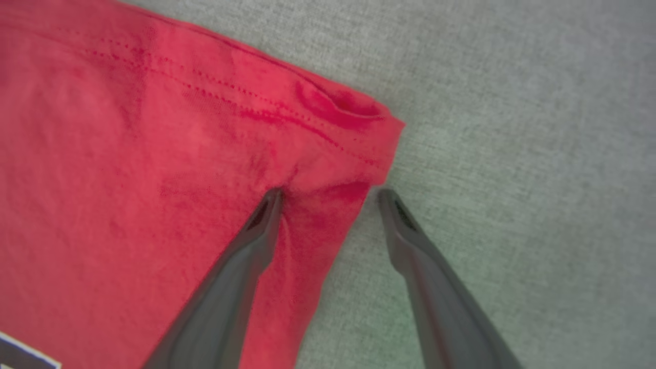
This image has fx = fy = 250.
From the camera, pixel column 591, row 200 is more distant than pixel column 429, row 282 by 21 mm.
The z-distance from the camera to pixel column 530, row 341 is 101 mm.
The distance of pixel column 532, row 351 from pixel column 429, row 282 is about 83 mm.
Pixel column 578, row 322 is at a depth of 98 mm.
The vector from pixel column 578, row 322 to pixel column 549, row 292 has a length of 20 mm.
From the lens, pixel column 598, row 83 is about 86 mm away.
